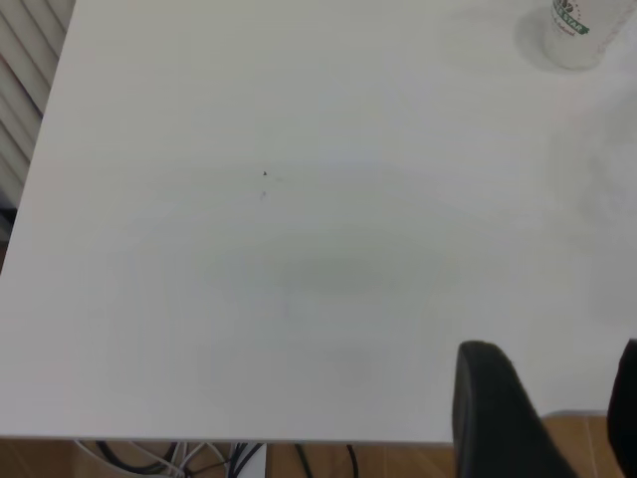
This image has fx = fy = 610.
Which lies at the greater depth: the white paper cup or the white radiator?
The white radiator
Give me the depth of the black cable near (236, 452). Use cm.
About 120.8 cm
